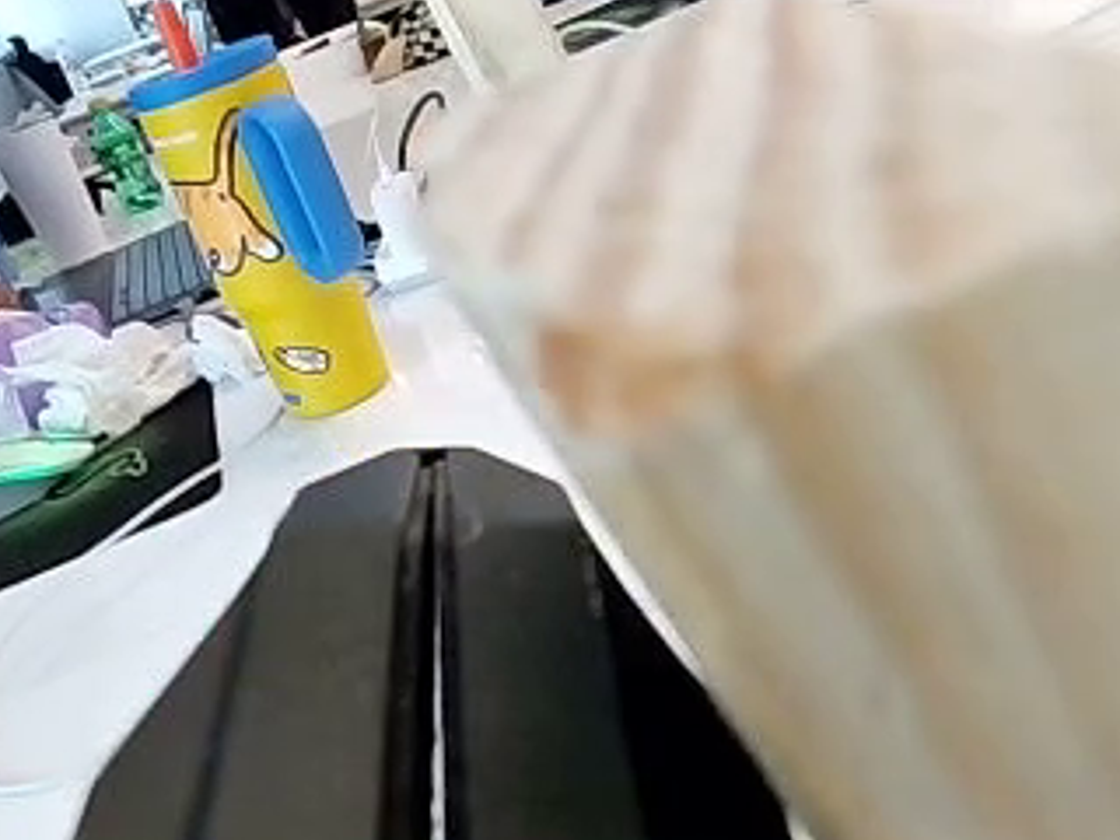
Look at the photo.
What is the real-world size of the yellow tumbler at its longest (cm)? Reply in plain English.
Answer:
I make the yellow tumbler about 20.1cm.
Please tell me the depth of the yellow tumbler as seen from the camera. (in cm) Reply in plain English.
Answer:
It's about 54.6cm away.
